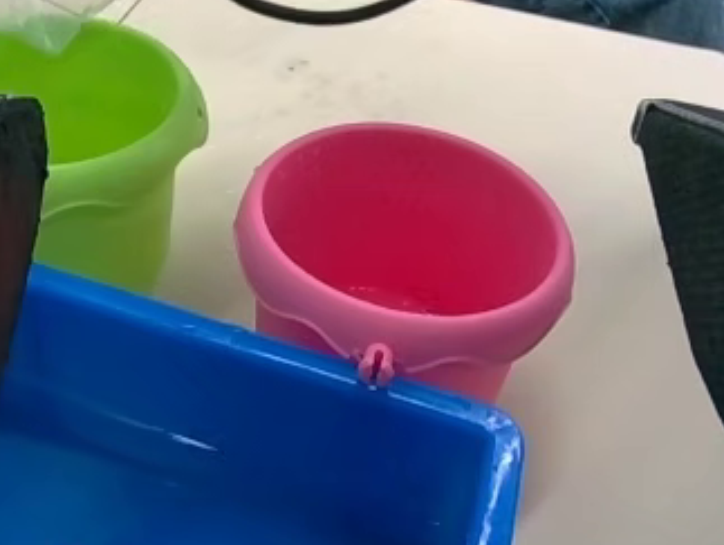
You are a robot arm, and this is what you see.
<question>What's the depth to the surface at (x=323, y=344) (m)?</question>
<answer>0.281</answer>
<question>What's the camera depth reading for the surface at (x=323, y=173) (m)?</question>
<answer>0.335</answer>
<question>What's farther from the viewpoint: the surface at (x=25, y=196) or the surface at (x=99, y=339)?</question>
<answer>surface at (x=99, y=339)</answer>
